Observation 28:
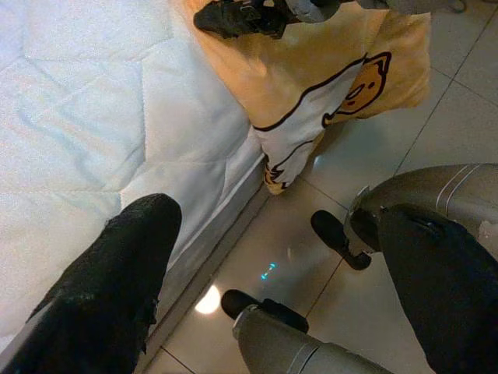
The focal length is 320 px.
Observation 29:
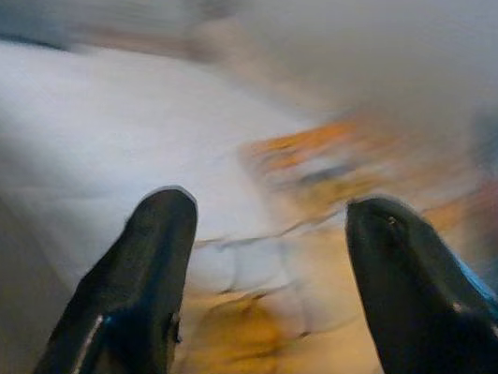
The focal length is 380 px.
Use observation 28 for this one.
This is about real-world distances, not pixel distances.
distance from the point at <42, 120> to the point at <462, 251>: 275 millimetres.
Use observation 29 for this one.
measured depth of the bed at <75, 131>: 741 millimetres.
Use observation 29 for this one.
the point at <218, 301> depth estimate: 481 millimetres.
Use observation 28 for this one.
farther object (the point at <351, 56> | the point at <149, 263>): The point at <351, 56>.
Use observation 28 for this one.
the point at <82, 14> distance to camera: 257 millimetres.
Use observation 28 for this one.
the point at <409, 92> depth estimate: 460 millimetres.
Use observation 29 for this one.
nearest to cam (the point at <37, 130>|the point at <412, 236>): The point at <412, 236>.
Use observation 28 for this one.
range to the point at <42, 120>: 238 millimetres.
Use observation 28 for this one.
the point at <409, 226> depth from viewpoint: 85 millimetres.
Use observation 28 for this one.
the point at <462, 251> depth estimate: 70 millimetres.
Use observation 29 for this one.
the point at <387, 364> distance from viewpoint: 77 millimetres.
